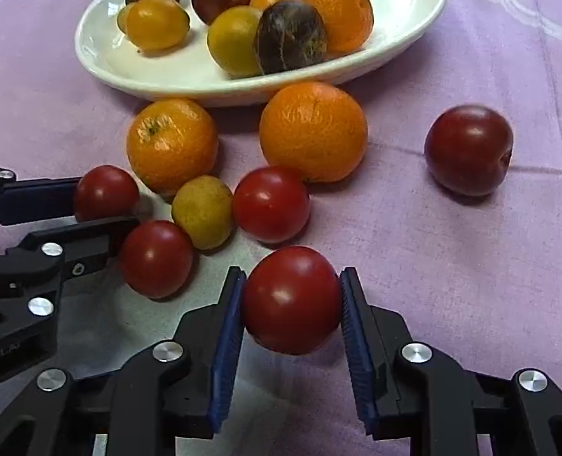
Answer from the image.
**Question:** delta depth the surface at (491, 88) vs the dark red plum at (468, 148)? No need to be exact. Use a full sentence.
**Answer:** The additional distance from the camera to the surface at (491, 88), beyond the dark red plum at (468, 148), is 52 millimetres.

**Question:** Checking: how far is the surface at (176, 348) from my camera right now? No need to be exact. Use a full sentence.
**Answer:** Along the camera's viewing axis, the surface at (176, 348) is 81 millimetres out.

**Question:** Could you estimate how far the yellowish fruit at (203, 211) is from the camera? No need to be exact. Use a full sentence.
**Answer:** Along the camera's viewing axis, the yellowish fruit at (203, 211) is 148 millimetres out.

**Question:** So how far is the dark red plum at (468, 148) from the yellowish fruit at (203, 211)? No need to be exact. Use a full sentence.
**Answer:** Measured in 3D, the distance from the dark red plum at (468, 148) to the yellowish fruit at (203, 211) is 106 millimetres.

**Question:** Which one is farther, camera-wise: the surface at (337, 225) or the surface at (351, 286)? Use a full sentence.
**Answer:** Comparing the surface at (337, 225) with the surface at (351, 286), the object at greater depth is the surface at (337, 225).

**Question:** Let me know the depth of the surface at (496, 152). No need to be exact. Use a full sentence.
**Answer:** The range from the camera to the surface at (496, 152) is 135 millimetres.

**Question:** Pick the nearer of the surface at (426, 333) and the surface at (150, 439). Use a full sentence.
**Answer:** The surface at (426, 333) and the surface at (150, 439) differ in depth, and the closer of them is the surface at (150, 439).

